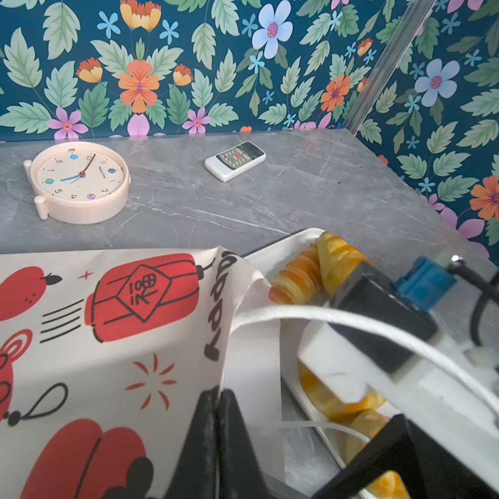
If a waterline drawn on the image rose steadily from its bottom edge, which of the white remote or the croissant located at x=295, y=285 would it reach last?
the white remote
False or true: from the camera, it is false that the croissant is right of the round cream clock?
false
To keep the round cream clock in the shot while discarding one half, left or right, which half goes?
right
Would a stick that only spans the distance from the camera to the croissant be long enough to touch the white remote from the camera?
no
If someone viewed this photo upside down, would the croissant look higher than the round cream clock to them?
yes
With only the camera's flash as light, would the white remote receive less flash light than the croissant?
yes
